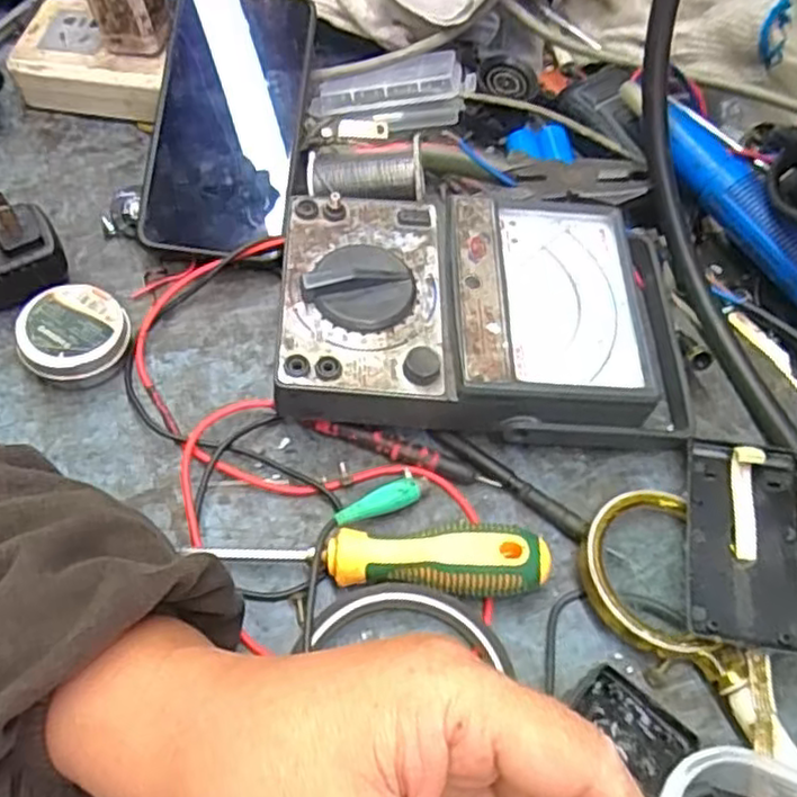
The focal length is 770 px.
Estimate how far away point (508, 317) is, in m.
0.342
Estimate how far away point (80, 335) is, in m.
0.361
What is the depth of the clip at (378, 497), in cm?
33.5
